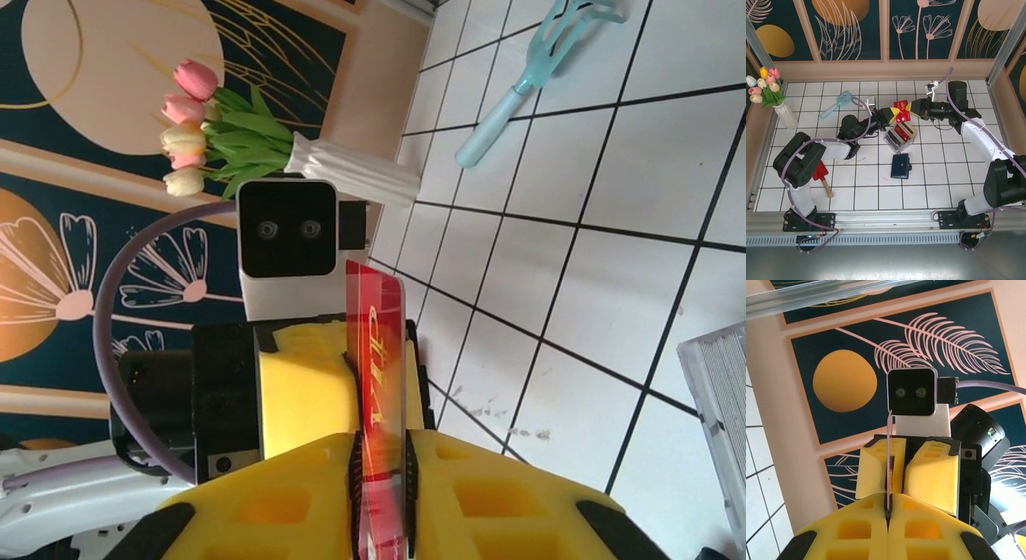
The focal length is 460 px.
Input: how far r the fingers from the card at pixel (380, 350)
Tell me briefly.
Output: The gap from the gripper tips to the card at pixel (380, 350) is around 22 mm.
